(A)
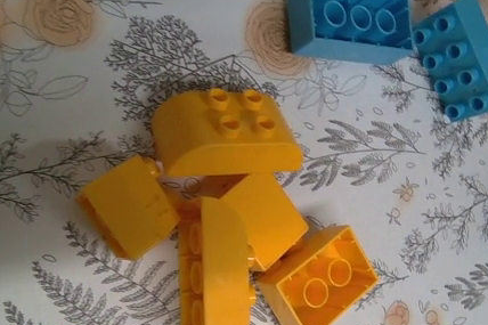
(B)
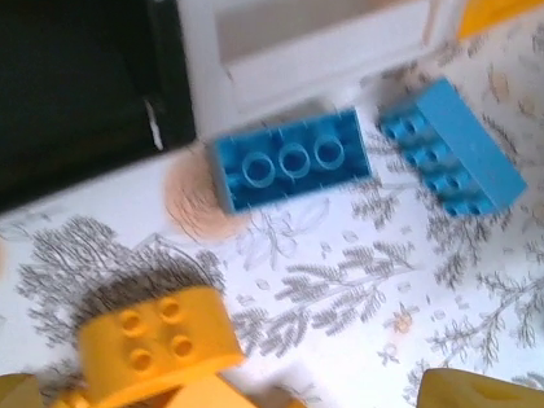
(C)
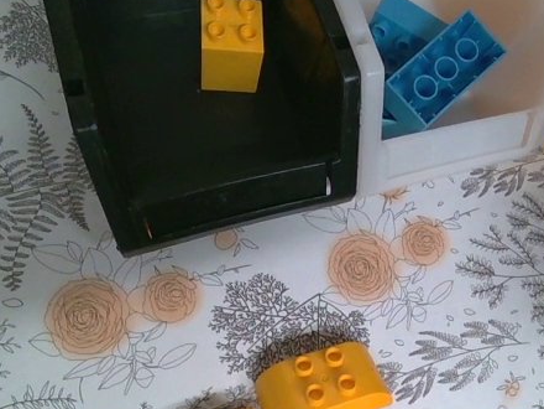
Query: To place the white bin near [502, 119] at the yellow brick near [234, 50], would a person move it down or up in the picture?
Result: Up
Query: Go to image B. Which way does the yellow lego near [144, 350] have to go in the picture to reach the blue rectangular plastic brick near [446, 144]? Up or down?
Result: Up
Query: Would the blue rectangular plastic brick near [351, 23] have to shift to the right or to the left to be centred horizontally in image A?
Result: Left
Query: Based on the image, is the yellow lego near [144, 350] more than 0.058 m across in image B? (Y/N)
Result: N
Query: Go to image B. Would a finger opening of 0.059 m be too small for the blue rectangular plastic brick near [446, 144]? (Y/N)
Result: N
